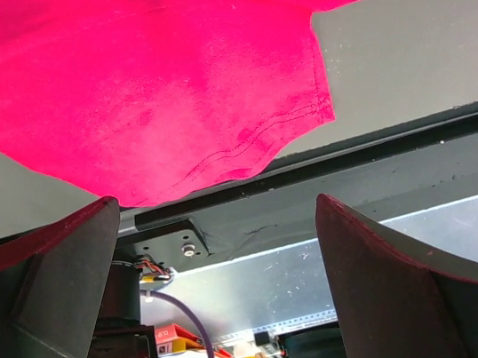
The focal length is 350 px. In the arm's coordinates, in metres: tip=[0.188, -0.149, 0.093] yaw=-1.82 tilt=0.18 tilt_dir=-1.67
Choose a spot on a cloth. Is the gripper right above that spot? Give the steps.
Cloth: at (144, 74)
Going straight down, the gripper lands at: (192, 90)
Offset right in the image ≈ -0.026 m
Offset up in the image ≈ 0.015 m
Image right, in the arm's axes = (cos(yaw), sin(yaw)) = (cos(-1.82), sin(-1.82)) = (-0.247, -0.969)
Image up, in the arm's axes = (-sin(yaw), cos(yaw)) = (0.969, -0.247)
Move = offset right · image right + offset up · image up = -0.026 · (-0.247, -0.969) + 0.015 · (0.969, -0.247) = (0.021, 0.021) m
New position = tip + move = (0.188, -0.149) + (0.021, 0.021) = (0.209, -0.128) m
Distance to move = √(0.021² + 0.021²) = 0.030 m
Lined up (within 0.02 m)? 0.030 ≥ 0.02, so no
